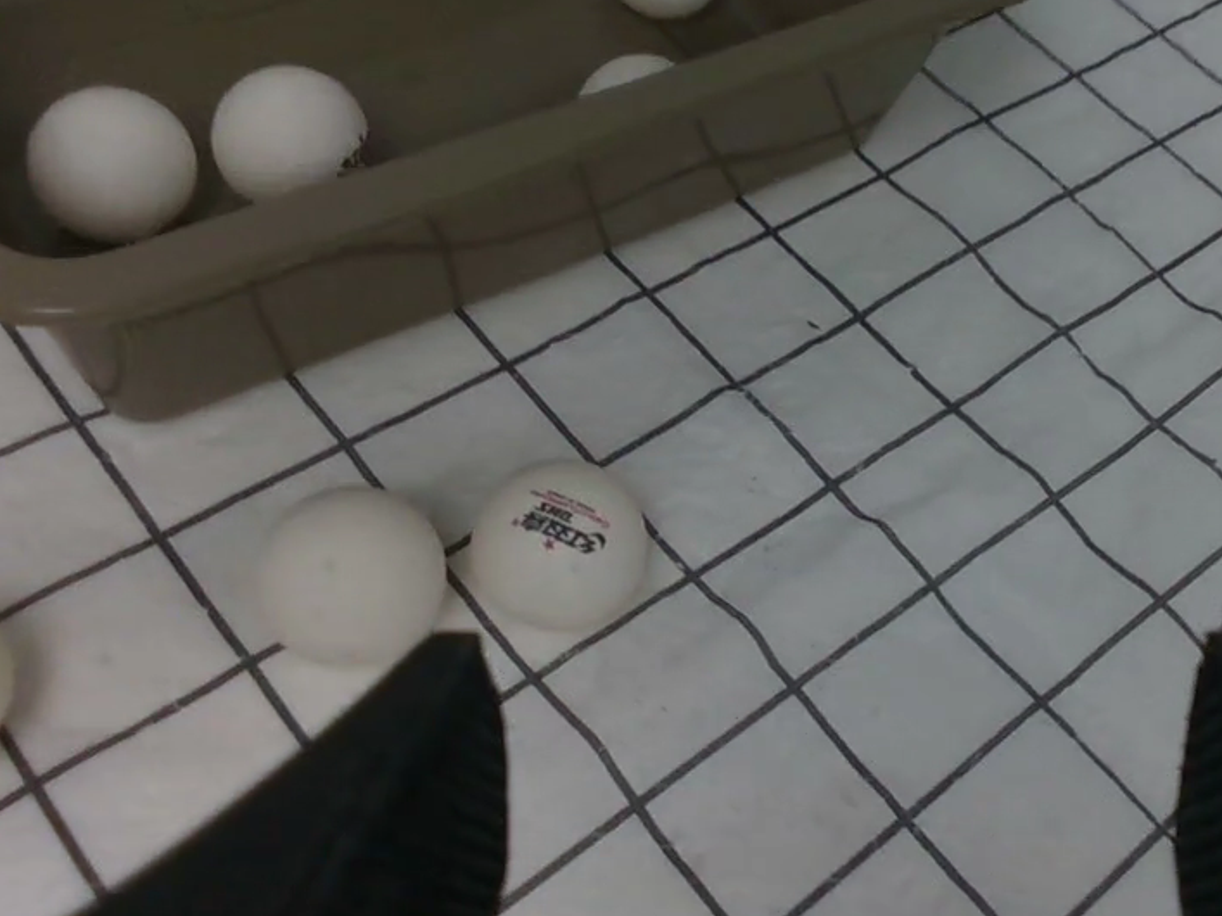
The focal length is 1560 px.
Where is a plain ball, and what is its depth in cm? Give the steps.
Position in the image: (111, 161)
Edge pixels: (54, 220), (167, 108)
Size in the image = sqrt((167 - 54)^2 + (220 - 108)^2) = 159 px
True size: about 4.1 cm
Distance = focal length * true size / size in the image = 1560 * 4.1 / 159 = 40.2 cm
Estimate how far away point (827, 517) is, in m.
0.42
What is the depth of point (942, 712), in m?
0.39
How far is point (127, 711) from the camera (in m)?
0.35
